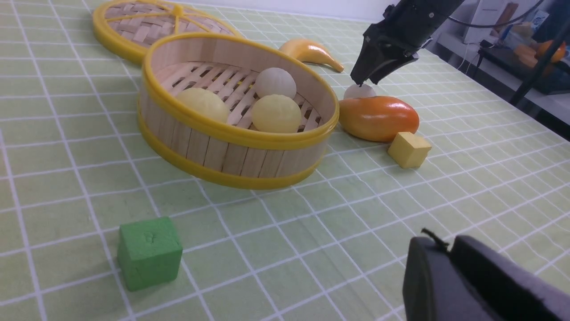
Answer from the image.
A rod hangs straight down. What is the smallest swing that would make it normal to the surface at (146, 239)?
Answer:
1°
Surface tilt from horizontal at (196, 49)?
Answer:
88°
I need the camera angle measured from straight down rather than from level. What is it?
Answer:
55°
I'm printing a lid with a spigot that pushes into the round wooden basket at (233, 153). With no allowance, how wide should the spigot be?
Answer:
0.21 m
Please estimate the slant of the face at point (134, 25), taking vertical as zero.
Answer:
75°
